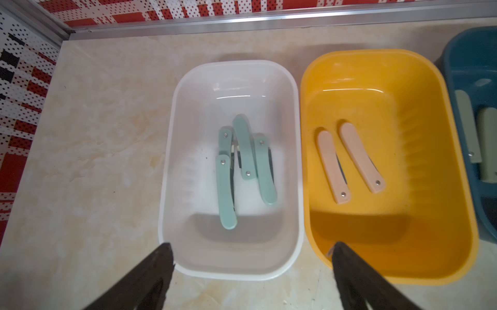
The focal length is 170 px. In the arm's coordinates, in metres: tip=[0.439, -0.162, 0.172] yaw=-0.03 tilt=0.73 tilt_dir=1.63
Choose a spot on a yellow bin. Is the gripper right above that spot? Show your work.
Yellow bin: pixel (408, 227)
Spot straight below the gripper: (258, 220)
Gap right in the image ~ 0.194 m
Gap up in the image ~ -0.006 m
Image right, in the arm's axes = (cos(yaw), sin(yaw)) = (cos(-0.03), sin(-0.03)) = (1.000, -0.030)
Image up, in the arm's axes = (-sin(yaw), cos(yaw)) = (0.030, 1.000)
Move = gap right * image right + gap up * image up = 0.194 * (1.000, -0.030) + (-0.006) * (0.030, 1.000) = (0.194, -0.012) m
New position = tip + move = (0.439, -0.162) + (0.194, -0.012) = (0.633, -0.174) m
Length of the move = sqrt(0.194**2 + (-0.012)**2) = 0.194 m
Lined up (within 0.02 m)? 0.194 >= 0.02, so no
